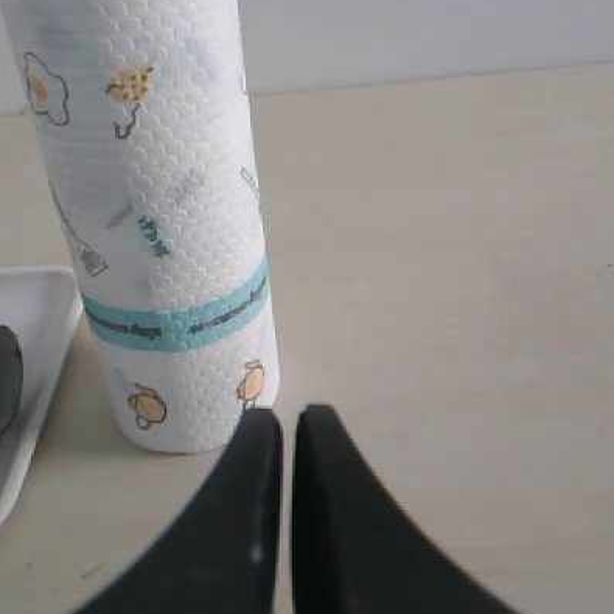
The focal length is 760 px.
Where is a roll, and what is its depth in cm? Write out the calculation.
Pixel: (150, 179)
Edges: (51, 188), (255, 166)
Size in the image = √((255 - 51)² + (188 - 166)²) = 205 px
True size ≈ 7.7 cm
Distance = focal length × true size / size in the image = 760 × 7.7 / 205 = 28.5 cm
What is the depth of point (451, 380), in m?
0.373
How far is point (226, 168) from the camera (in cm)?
28.4
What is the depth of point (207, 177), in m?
0.279
